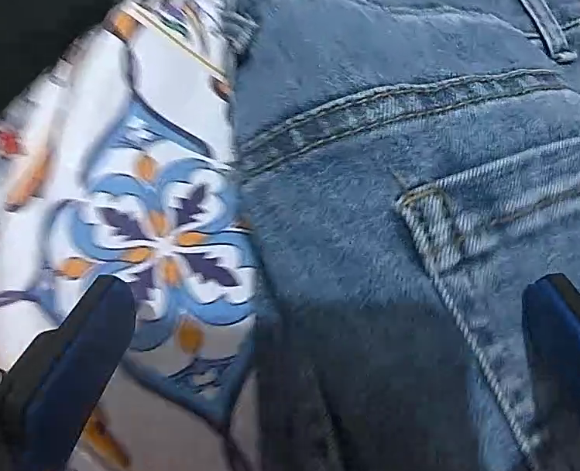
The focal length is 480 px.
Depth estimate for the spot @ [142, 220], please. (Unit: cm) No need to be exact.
Roughly 15 cm from the viewpoint.
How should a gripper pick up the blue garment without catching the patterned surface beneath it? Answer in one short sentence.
Pinch a raised fold or thick seam of the garment and lift it slowly straight up.
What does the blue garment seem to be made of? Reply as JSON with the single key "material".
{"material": "denim"}
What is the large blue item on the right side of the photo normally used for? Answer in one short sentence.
It is normally worn as clothing on the lower body.
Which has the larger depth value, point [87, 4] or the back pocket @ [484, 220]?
Point [87, 4] is further away.
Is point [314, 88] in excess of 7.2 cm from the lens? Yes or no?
yes
